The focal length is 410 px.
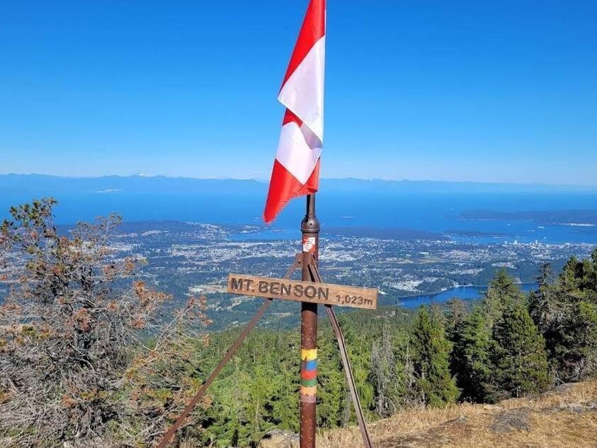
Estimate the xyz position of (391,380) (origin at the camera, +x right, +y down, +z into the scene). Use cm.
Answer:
(665, 1114, 2975)

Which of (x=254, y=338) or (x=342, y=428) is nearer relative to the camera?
(x=342, y=428)

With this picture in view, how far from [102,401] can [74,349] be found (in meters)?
1.27

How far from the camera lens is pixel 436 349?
26.6m

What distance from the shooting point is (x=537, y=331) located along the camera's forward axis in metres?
23.5

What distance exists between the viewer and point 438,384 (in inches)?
1033

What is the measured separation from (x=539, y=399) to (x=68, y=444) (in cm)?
960

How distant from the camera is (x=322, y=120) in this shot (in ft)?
12.4

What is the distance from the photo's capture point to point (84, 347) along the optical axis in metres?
9.12

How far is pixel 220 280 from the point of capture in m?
74.1

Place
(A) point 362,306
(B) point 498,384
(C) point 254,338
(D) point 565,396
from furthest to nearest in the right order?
(C) point 254,338
(B) point 498,384
(D) point 565,396
(A) point 362,306

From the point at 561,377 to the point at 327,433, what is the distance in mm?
20432

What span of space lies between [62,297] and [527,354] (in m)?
21.4

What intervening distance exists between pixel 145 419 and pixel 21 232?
5.07 m

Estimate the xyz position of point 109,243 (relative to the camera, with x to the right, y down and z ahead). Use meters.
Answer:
(-4.87, 0.50, 10.64)

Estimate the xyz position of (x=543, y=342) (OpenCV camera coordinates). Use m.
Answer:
(12.82, 6.16, 21.90)

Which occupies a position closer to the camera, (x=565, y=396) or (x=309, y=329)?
(x=309, y=329)

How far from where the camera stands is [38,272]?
29.4ft

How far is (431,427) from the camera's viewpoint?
7214 mm

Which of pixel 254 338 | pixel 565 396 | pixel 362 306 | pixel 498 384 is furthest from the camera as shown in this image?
pixel 254 338

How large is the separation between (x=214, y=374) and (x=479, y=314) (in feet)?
93.0

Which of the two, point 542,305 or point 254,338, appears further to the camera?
point 254,338

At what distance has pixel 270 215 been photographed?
12.9 feet
